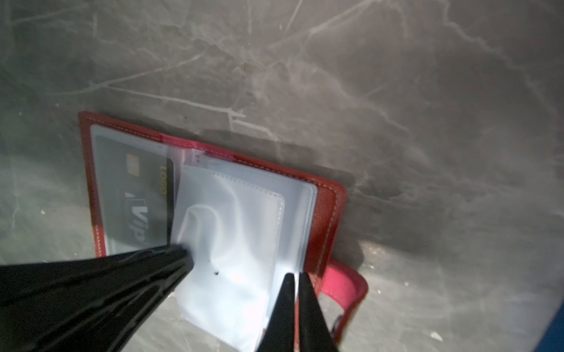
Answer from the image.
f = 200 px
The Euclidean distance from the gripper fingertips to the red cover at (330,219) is 0.035 m.
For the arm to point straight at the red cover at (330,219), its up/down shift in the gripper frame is 0.026 m up.
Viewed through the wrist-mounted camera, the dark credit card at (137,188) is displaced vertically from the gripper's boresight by 0.029 m up.
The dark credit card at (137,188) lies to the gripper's left.
